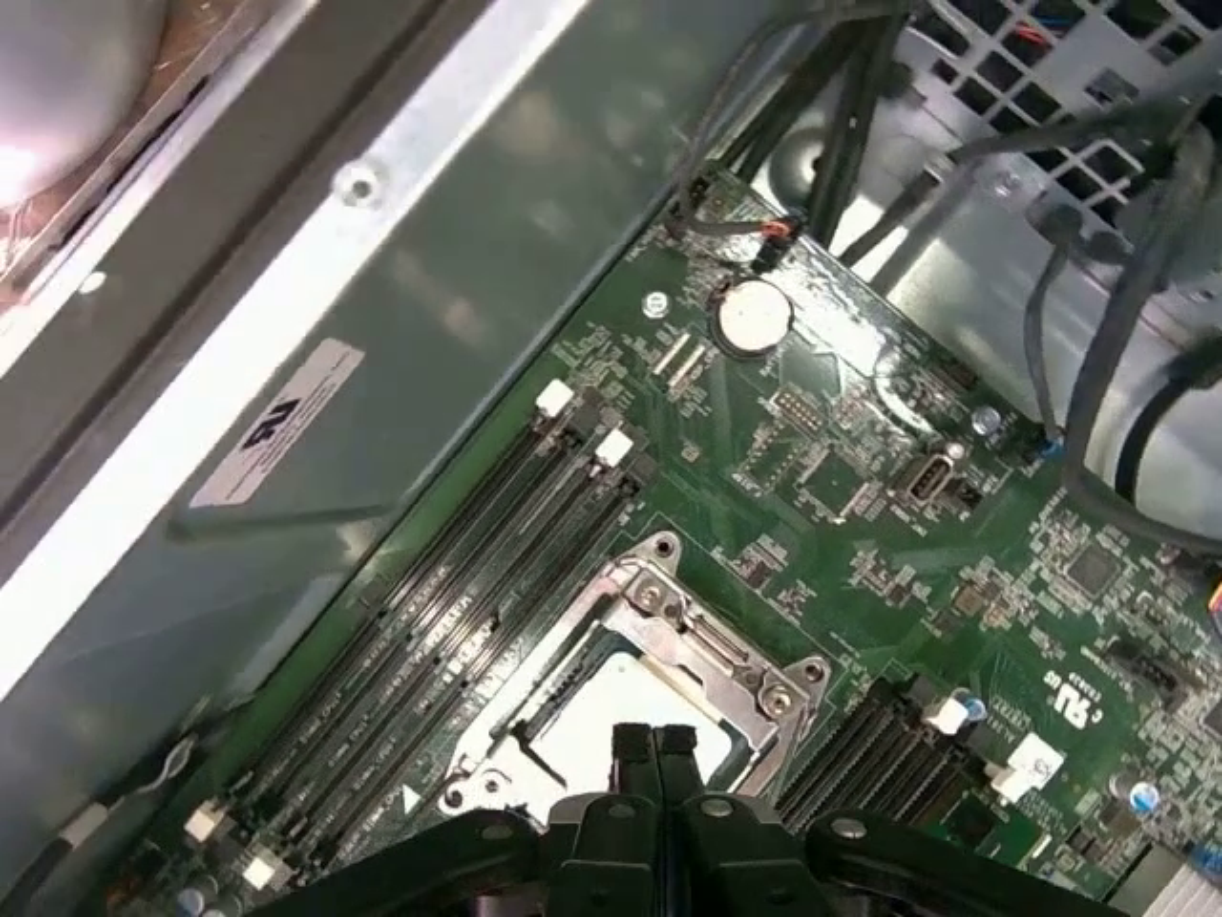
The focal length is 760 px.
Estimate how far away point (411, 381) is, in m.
0.14
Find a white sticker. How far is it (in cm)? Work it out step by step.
Position in the image: (298, 402)
Opposite edges: (214, 505), (346, 344)
Size in the image = sqrt((346 - 214)^2 + (505 - 344)^2) = 208 px
Real size ≈ 3.0 cm
Distance = focal length * real size / size in the image = 760 * 3.0 / 208 = 11.0 cm
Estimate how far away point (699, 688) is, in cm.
21.0
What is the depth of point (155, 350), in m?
0.07
